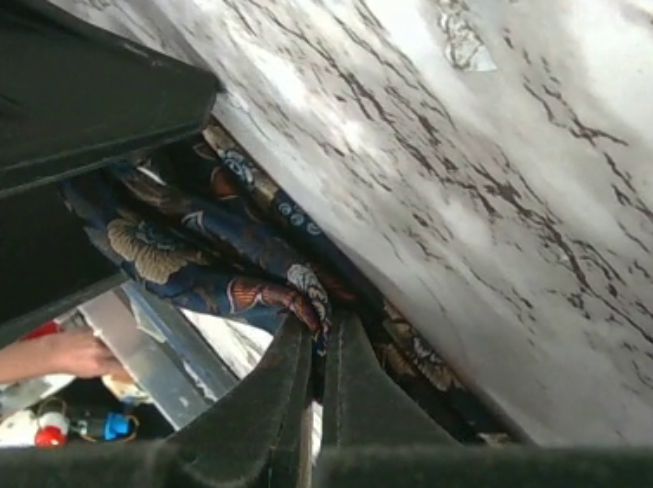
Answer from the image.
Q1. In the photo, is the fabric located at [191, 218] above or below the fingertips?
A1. above

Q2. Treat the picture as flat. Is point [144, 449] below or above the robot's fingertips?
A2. below

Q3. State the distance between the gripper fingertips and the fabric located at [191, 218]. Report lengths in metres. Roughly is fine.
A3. 0.04 m

